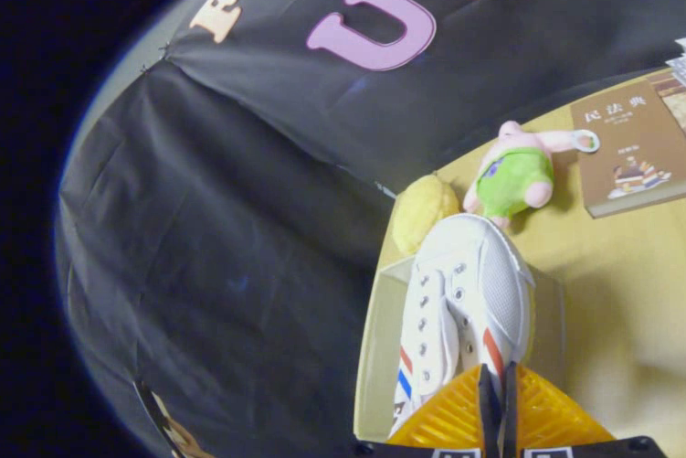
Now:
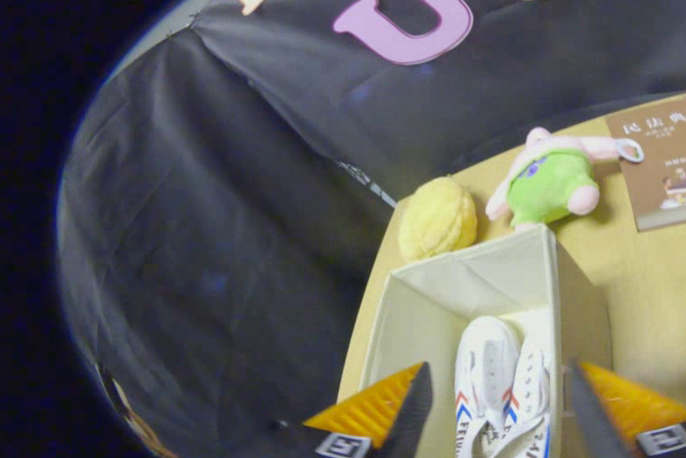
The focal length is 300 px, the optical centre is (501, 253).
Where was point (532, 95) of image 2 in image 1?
[506, 86]
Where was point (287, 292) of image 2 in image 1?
[306, 289]
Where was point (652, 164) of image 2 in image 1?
[607, 152]
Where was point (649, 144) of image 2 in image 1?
[606, 132]
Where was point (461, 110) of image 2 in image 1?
[441, 107]
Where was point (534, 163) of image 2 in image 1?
[494, 163]
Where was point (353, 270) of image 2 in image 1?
[362, 262]
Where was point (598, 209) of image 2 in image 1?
[556, 200]
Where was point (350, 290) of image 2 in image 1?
[361, 281]
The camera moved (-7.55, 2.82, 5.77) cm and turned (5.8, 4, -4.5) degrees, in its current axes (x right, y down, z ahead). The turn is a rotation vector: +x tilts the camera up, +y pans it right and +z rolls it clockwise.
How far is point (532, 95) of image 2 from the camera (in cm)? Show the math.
In image 1: (506, 86)
Lens distortion: too large to triangulate
Depth by eye ≈ 62.5 cm
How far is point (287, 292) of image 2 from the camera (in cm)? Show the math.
In image 1: (306, 289)
Lens distortion: too large to triangulate
Depth by eye ≈ 59.8 cm
